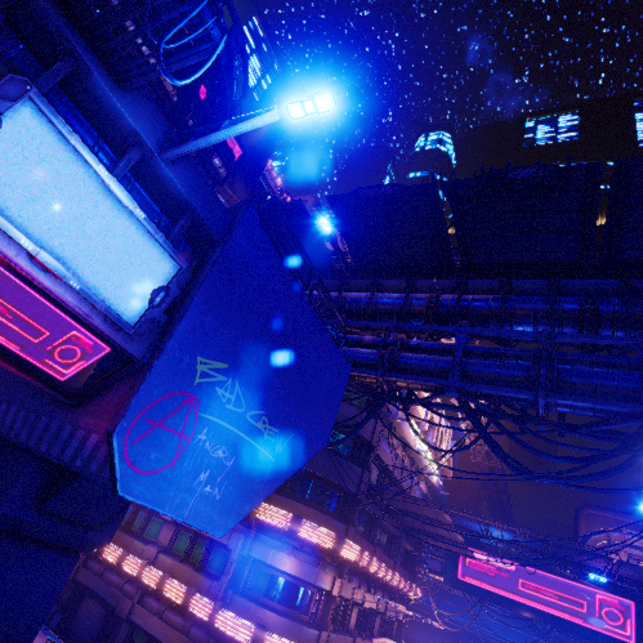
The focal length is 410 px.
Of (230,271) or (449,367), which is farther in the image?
(449,367)

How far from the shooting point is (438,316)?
53.7ft

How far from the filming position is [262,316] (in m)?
9.70

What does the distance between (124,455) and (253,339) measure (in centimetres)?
373

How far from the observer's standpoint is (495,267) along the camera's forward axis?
15877mm

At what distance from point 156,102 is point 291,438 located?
1956 cm

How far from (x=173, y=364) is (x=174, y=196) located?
3.21m

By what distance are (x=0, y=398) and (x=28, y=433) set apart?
4.03ft

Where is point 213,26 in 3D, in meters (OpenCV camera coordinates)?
(-1.38, -3.75, 4.95)

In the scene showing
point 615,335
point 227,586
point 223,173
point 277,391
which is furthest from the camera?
point 223,173

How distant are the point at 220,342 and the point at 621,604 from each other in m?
40.0

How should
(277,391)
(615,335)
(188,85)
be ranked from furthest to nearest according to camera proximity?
(615,335)
(277,391)
(188,85)

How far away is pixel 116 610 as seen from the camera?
69.4 feet

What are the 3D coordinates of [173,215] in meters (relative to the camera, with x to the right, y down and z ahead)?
(-3.13, -2.23, 8.33)

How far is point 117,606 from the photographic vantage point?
69.7ft

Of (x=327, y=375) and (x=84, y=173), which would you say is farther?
(x=327, y=375)

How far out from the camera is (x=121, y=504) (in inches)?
366

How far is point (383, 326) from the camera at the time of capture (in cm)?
1660

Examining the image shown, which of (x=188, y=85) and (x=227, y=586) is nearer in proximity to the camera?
(x=188, y=85)

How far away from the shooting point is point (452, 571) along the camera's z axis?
38386mm

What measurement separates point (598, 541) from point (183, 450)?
66693mm

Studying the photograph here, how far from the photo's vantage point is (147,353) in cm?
718

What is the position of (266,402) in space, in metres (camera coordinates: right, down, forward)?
(-1.39, 1.95, 10.05)
